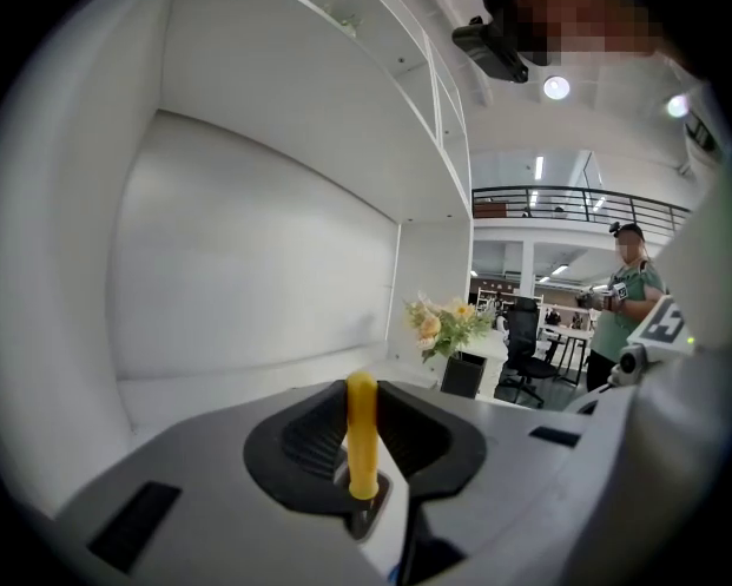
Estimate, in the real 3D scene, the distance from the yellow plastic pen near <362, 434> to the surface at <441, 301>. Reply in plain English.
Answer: The distance of the yellow plastic pen near <362, 434> from the surface at <441, 301> is about 0.49 m.
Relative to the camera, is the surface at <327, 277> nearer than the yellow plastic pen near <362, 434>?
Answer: No
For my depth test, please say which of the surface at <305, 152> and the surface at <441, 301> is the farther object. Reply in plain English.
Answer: Of the surface at <305, 152> and the surface at <441, 301>, the camera is farther from the surface at <441, 301>.
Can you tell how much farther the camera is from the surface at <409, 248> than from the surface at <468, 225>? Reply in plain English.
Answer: Along the depth axis, the surface at <409, 248> lies beyond the surface at <468, 225> by 0.12 m.
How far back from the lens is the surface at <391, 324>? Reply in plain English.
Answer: The range from the camera to the surface at <391, 324> is 0.63 m.
